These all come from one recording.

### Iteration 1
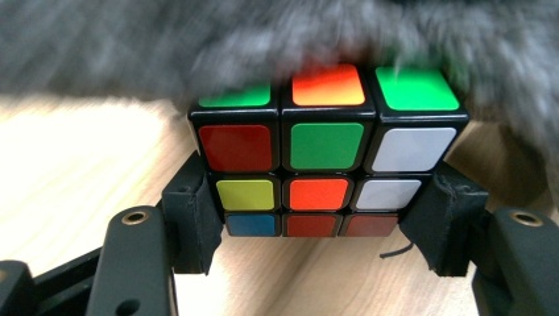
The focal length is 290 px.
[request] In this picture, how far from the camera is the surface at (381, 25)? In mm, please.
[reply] 69 mm
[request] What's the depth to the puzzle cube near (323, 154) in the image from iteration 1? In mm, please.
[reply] 70 mm
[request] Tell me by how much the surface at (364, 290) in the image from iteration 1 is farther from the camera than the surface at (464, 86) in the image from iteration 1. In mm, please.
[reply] 66 mm

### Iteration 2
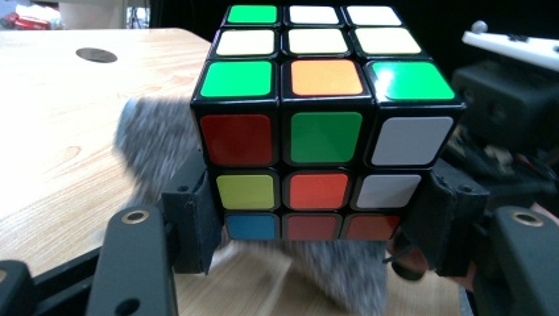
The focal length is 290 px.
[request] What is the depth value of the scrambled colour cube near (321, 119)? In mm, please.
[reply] 68 mm
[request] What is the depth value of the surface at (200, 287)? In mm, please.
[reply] 190 mm
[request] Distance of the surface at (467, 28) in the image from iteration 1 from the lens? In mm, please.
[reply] 65 mm
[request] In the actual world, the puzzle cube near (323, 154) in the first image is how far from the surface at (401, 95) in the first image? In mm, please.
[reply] 22 mm

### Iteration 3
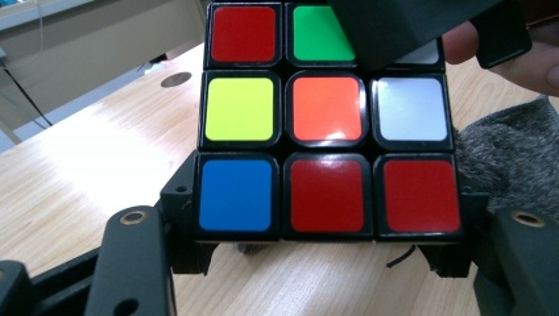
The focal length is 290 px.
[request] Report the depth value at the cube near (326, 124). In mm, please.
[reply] 72 mm
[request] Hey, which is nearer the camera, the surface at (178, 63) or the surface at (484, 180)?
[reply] the surface at (484, 180)
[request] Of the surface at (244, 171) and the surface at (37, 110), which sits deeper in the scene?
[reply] the surface at (37, 110)
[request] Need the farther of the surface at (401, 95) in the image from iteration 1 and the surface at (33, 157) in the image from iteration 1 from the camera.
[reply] the surface at (33, 157) in the image from iteration 1
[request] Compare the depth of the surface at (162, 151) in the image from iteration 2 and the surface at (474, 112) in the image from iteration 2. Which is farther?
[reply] the surface at (162, 151) in the image from iteration 2
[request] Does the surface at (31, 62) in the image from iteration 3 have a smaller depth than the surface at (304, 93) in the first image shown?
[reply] nope
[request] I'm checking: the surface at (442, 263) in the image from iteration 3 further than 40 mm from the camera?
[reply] yep
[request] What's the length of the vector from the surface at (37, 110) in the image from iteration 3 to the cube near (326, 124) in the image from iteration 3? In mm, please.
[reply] 1619 mm
